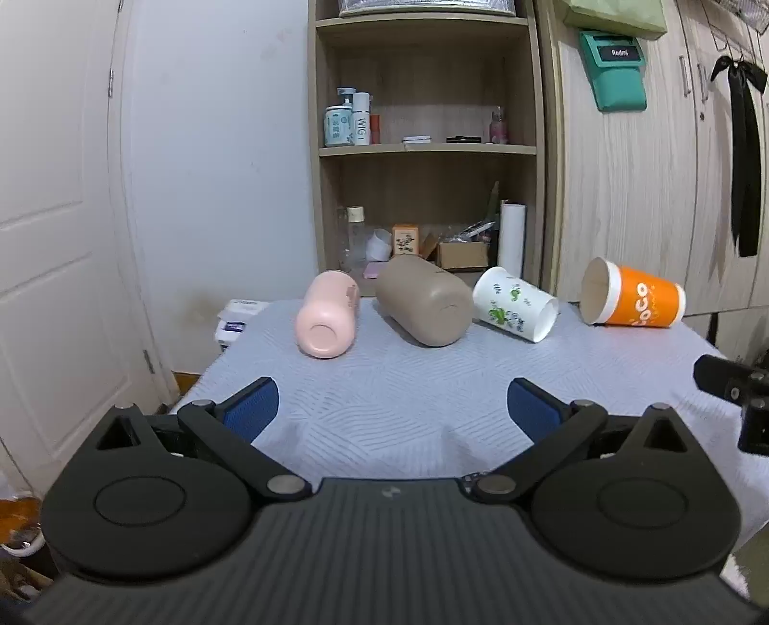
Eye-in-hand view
> Would the claim 'the orange paper cup at 618,296 sits to the left of the pink cup at 327,315 from the camera's view' be accurate?
(A) yes
(B) no
(B) no
> In this photo, which edge of the orange paper cup at 618,296 faces toward the pink cup at 327,315: left or right?
(A) left
(B) right
(A) left
